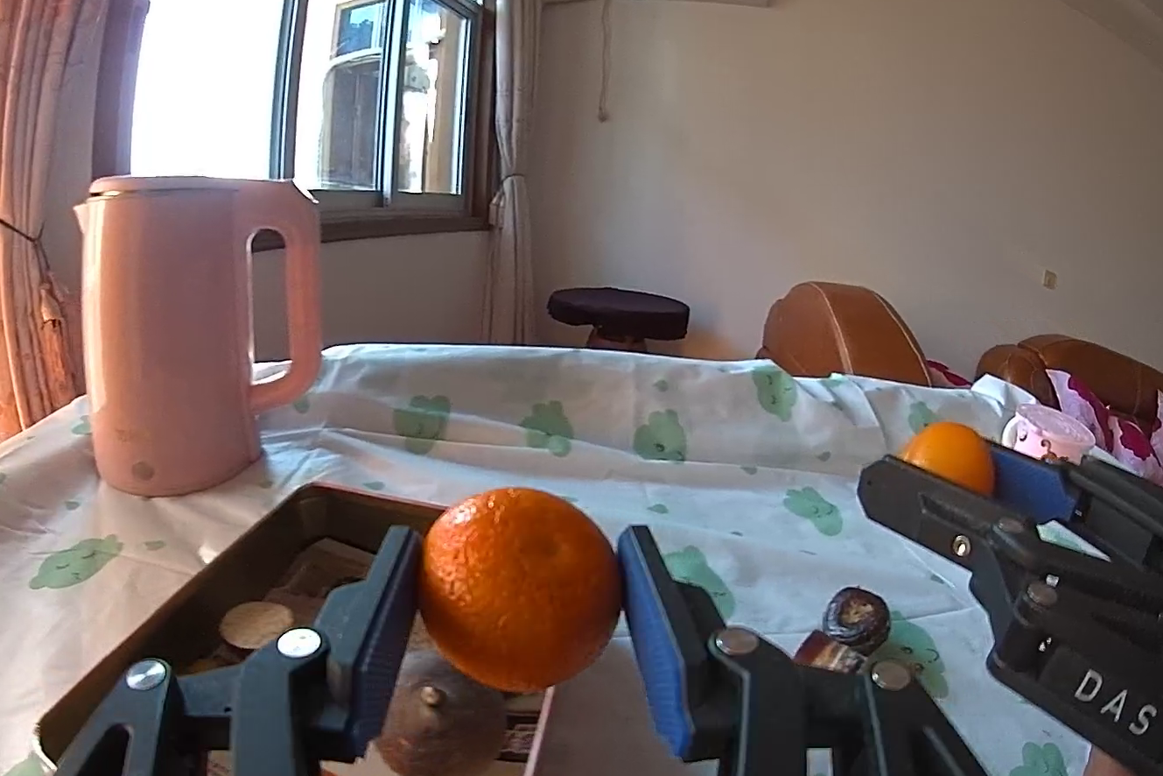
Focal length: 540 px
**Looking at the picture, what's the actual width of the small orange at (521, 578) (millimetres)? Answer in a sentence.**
Measured across, the small orange at (521, 578) comes to 42 mm.

